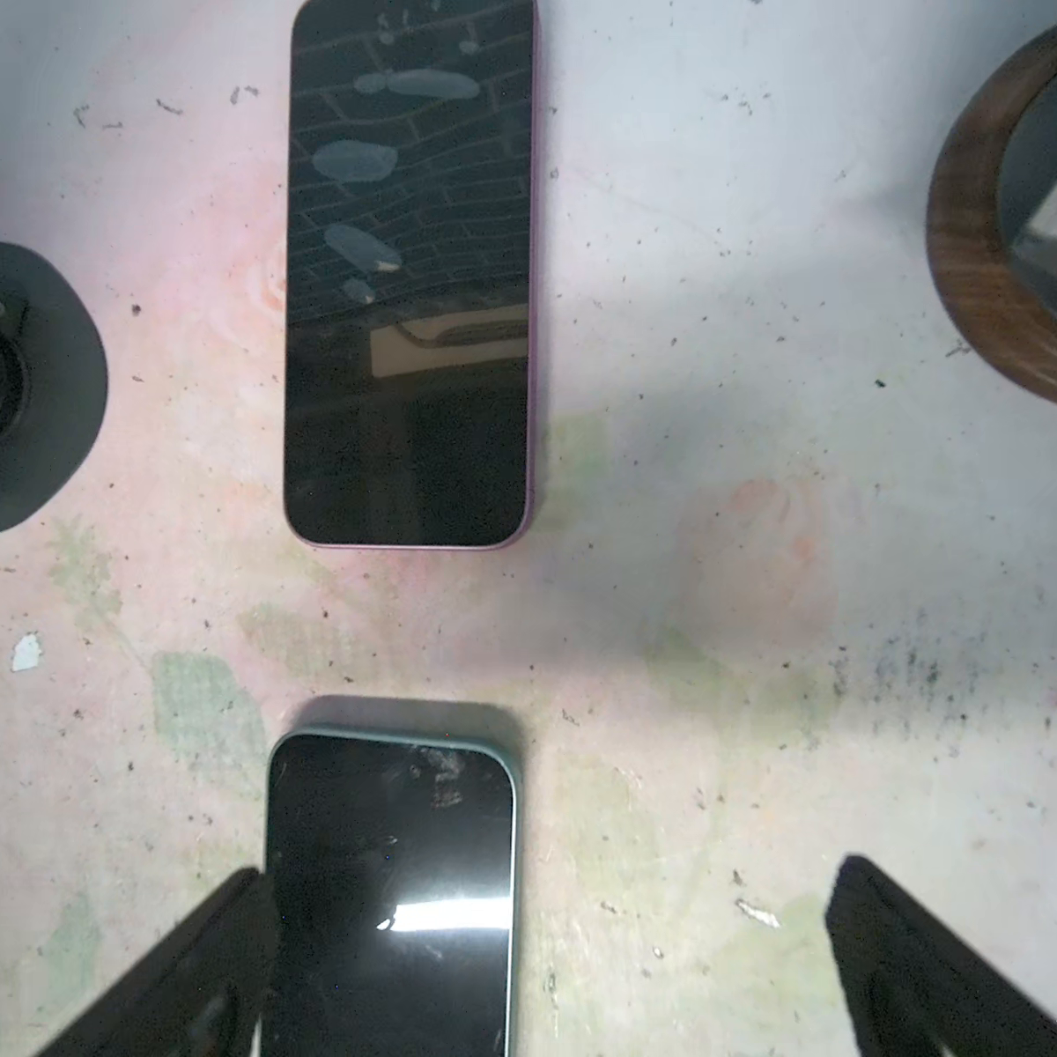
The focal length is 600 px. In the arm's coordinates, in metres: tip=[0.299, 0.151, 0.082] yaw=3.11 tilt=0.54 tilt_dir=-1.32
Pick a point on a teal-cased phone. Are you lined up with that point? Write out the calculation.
Teal-cased phone: at (388, 879)
Going straight down, the gripper lands at: (577, 762)
Offset right in the picture: about -0.051 m
Offset up in the picture: about -0.030 m
Picture right, in the arm's axes = (cos(yaw), sin(yaw)) = (cos(3.11), sin(3.11)) = (-1.000, 0.032)
Picture up, in the arm's axes = (-sin(yaw), cos(yaw)) = (-0.032, -1.000)
Move = offset right * picture right + offset up * picture up = -0.051 * (-1.000, 0.032) + (-0.030) * (-0.032, -1.000) = (0.052, 0.028) m
New position = tip + move = (0.299, 0.151) + (0.052, 0.028) = (0.351, 0.179) m
Distance to move = sqrt(0.052^2 + 0.028^2) = 0.059 m
Lined up (within 0.02 m)? 0.059 >= 0.02, so no
